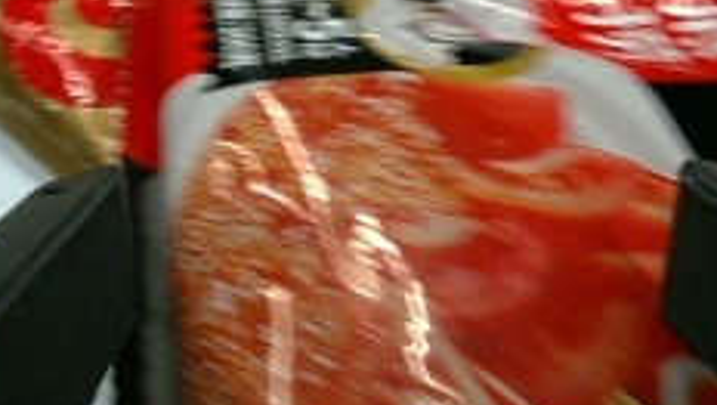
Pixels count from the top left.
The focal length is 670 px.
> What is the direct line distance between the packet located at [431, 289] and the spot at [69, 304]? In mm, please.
47mm
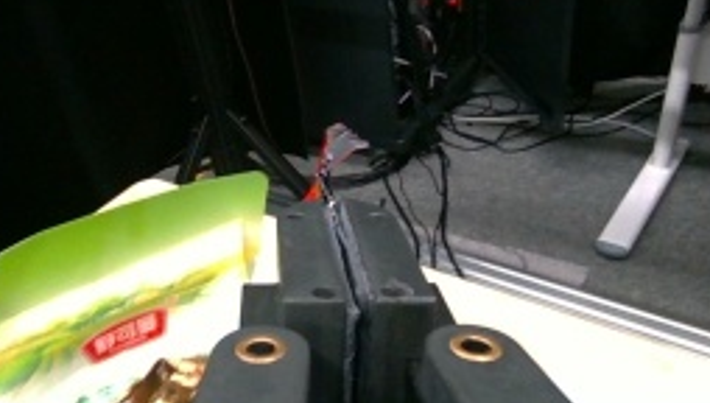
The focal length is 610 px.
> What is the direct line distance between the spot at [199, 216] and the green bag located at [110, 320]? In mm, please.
60mm
